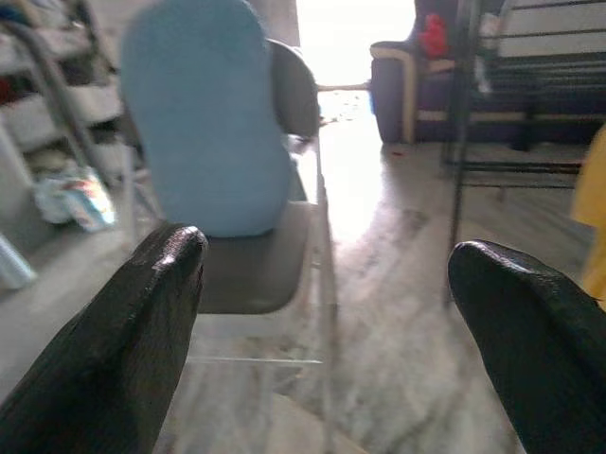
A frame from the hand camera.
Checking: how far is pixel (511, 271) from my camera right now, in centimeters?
7.6 centimeters

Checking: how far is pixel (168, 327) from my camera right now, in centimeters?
7.4 centimeters

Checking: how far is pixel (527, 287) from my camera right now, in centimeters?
7.1 centimeters

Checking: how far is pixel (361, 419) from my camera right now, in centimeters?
80.1 centimeters

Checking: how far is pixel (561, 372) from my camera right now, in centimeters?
6.3 centimeters

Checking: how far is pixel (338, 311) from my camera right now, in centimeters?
103.8 centimeters

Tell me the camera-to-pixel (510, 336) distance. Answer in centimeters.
7.6 centimeters

